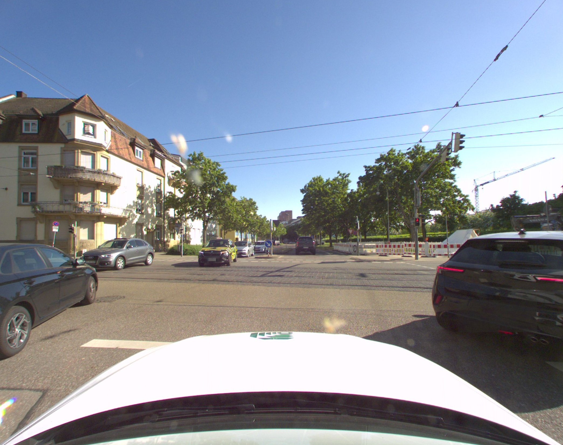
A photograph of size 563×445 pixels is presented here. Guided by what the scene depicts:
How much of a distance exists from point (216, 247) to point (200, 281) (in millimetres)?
5938

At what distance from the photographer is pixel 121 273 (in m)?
11.1

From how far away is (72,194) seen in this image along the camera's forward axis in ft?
80.1

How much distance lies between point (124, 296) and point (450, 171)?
35.1 metres

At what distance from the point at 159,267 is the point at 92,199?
56.7 feet

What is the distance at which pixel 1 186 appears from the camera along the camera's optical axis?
23608mm

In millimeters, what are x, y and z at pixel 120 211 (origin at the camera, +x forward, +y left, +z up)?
(28835, 18446, 1209)

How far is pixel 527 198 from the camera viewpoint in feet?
111

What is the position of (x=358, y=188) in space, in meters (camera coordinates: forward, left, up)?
(39.30, -11.09, 4.91)

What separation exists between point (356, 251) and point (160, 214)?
90.7 feet

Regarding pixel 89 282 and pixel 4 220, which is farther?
pixel 4 220

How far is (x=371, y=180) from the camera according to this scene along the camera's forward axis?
34.0m

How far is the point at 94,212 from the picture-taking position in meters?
24.6

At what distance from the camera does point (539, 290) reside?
291 cm

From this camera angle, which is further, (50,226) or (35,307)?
(50,226)

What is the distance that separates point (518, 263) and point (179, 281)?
8.52m

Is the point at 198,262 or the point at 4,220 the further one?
the point at 4,220

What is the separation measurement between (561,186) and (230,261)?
26.2 m

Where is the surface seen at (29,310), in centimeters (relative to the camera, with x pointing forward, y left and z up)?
(347, 360, -123)

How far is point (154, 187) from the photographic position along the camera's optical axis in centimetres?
3588

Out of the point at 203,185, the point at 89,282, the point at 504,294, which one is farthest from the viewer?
the point at 203,185

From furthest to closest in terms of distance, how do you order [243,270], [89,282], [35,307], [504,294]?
[243,270]
[89,282]
[35,307]
[504,294]

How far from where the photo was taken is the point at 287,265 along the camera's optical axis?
46.6ft
